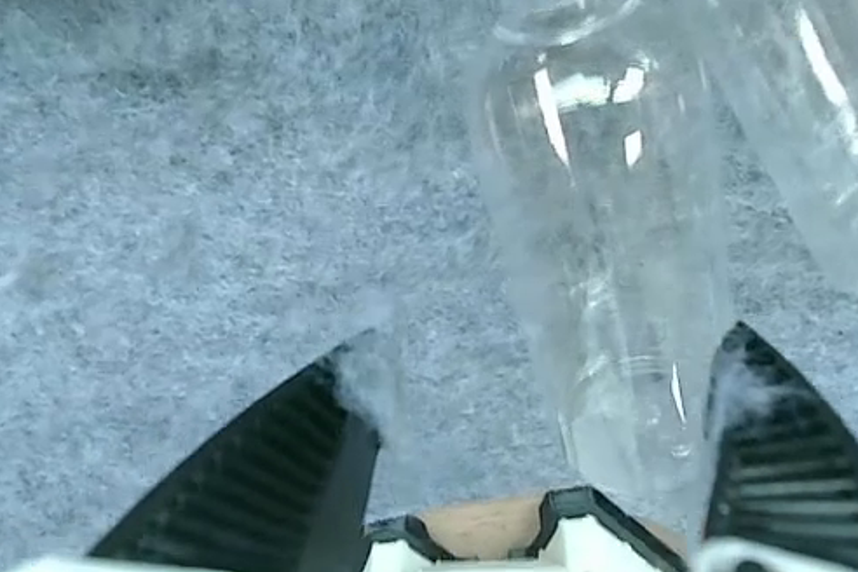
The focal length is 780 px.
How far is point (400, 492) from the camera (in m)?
0.220
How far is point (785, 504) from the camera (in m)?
0.088
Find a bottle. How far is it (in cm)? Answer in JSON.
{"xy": [590, 119], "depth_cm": 15.8}
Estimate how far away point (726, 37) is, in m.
0.148
